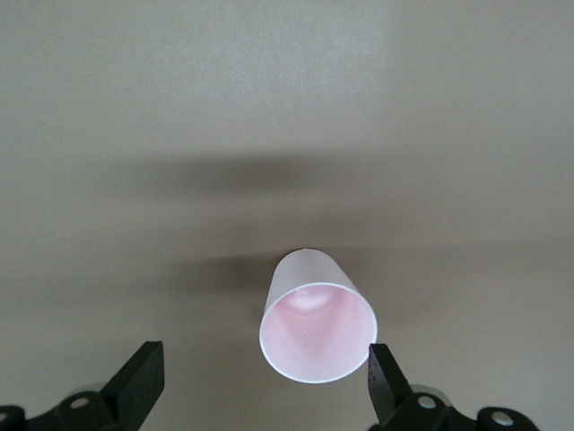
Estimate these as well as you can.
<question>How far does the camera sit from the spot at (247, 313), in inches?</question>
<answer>~12 inches</answer>
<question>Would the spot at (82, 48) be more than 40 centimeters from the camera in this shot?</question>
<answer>No</answer>
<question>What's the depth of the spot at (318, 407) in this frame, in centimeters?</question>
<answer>~35 centimeters</answer>
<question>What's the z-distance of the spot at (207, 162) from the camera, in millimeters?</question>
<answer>~265 millimeters</answer>
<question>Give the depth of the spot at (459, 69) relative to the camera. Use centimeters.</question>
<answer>~26 centimeters</answer>
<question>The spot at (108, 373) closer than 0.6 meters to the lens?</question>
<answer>Yes</answer>
